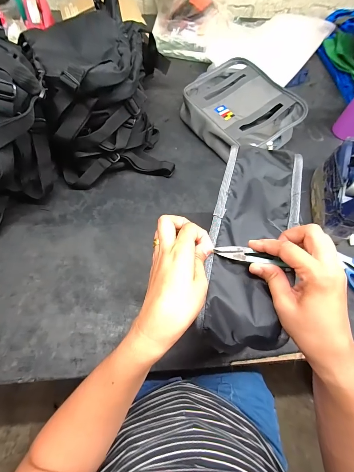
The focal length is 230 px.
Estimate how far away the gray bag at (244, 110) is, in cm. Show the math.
Endpoints: (203, 73), (281, 147)
True size ~ 28.7 cm
Apparent size = sqrt((281 - 203)**2 + (147 - 73)**2) = 108 px
Depth = focal length * true size / apparent size = 230 * 28.7 / 108 = 61.1 cm
